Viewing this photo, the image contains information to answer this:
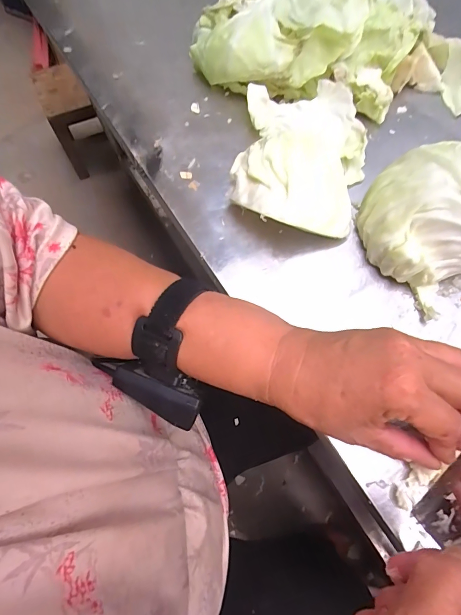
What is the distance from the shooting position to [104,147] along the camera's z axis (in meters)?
1.215

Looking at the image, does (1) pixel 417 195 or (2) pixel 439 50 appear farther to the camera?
(2) pixel 439 50

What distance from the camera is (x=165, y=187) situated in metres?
0.324

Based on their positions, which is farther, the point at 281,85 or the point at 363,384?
the point at 281,85

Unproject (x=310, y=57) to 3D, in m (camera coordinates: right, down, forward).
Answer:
(0.074, -0.231, 0.326)

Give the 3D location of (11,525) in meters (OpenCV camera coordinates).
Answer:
(-0.100, 0.099, 0.161)

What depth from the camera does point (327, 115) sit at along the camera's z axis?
1.087ft

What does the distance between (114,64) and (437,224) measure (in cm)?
35.0

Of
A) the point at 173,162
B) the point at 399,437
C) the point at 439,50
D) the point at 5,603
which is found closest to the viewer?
the point at 5,603

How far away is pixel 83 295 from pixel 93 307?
0.43 inches

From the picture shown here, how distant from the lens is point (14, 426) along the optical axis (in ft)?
0.583

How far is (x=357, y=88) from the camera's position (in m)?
0.339

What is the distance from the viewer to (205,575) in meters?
0.342

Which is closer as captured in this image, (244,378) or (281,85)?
(244,378)

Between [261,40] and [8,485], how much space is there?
38.4 centimetres

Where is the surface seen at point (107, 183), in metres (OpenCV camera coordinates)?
(-0.465, -0.468, 1.336)

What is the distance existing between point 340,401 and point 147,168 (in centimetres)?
26.7

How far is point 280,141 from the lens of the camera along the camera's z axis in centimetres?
27.8

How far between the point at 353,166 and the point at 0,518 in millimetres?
355

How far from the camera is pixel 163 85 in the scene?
0.357m

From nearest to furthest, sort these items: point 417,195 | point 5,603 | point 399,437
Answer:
1. point 5,603
2. point 399,437
3. point 417,195

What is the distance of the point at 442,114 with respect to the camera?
1.200ft

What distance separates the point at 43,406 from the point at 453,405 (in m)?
0.231
